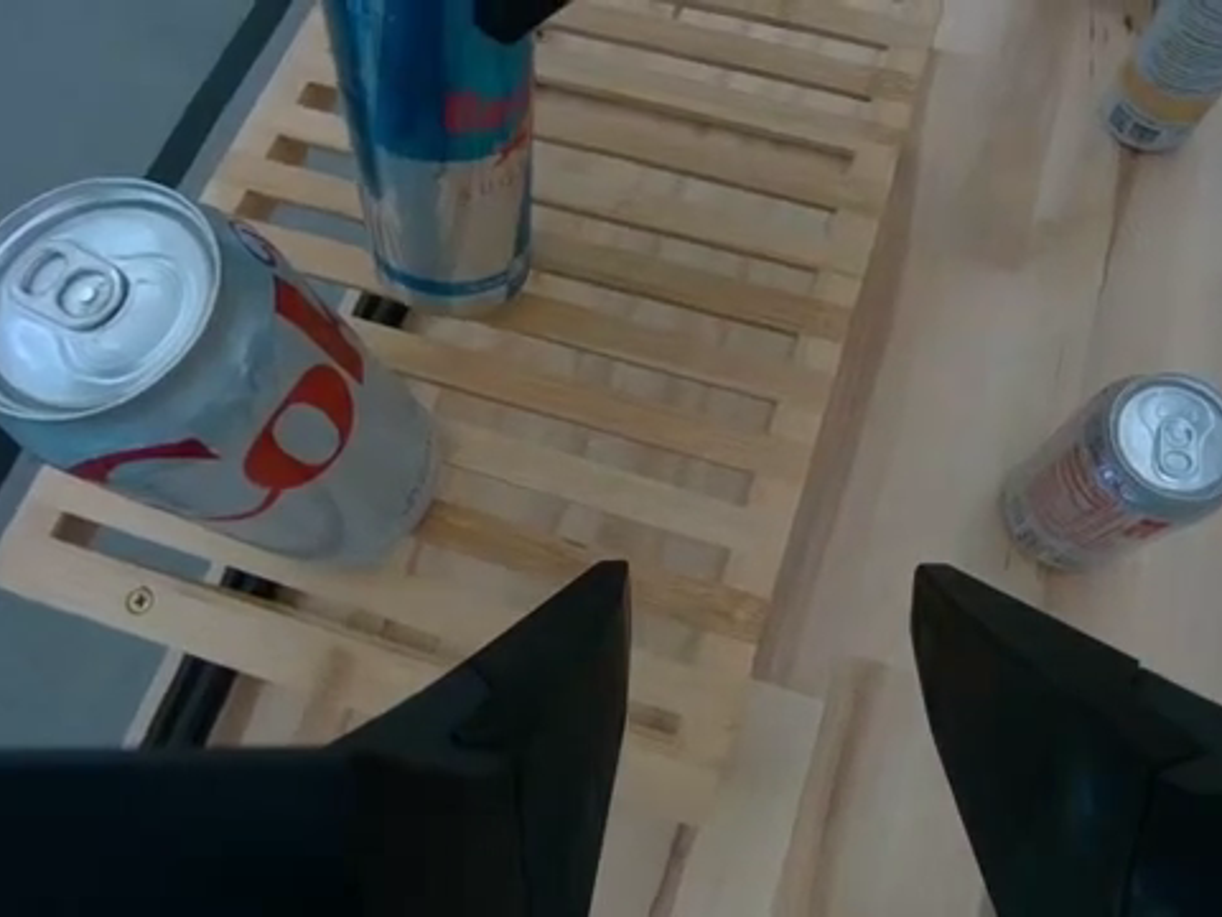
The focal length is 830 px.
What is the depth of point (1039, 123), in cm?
52.1
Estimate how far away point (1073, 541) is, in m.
0.39
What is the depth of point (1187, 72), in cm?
45.4
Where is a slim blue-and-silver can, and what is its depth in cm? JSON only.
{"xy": [431, 154], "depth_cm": 22.2}
